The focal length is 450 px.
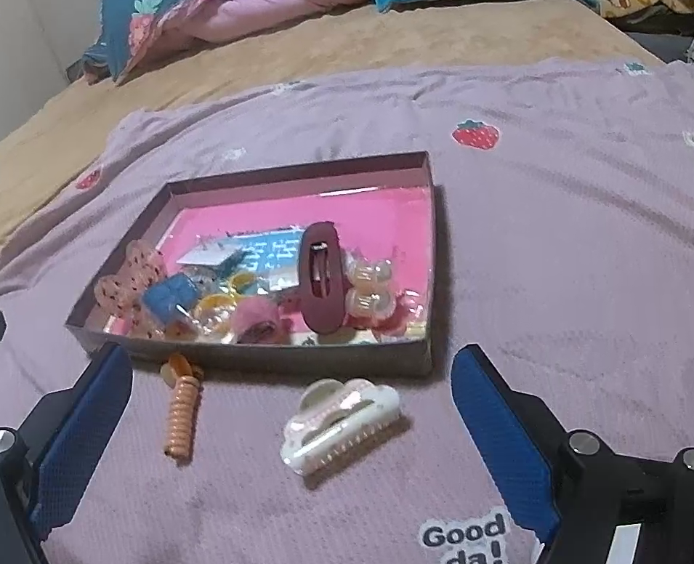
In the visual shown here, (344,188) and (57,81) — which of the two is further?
(57,81)

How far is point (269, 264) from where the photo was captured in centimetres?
39.7

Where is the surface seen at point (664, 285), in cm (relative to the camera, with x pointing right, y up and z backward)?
(24.7, -1.1, -28.2)

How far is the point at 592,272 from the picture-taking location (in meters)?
0.311

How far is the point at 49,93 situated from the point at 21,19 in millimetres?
563

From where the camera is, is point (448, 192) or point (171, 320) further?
point (448, 192)

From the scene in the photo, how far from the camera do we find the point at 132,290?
36.4 cm

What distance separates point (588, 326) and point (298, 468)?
21.2cm

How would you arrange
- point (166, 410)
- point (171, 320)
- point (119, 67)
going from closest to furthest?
point (166, 410), point (171, 320), point (119, 67)

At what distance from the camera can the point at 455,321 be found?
1.032 ft

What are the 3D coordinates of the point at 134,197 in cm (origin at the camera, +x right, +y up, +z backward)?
(-28.0, 10.8, -53.5)

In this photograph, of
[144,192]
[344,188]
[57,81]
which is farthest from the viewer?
[57,81]

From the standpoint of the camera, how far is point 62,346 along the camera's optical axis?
1.212 feet

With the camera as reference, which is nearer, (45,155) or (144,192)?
(144,192)

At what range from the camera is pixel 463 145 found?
476 mm

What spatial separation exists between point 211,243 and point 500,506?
35.1cm

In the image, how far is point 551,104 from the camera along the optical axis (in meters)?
0.505

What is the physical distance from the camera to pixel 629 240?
322 mm

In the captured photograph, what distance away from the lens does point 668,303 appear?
0.890 feet

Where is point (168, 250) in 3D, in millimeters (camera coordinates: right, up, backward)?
(-191, 32, -453)

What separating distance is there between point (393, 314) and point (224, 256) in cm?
16.6

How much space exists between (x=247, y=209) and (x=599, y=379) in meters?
0.383

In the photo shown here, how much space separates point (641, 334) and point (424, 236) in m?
0.203
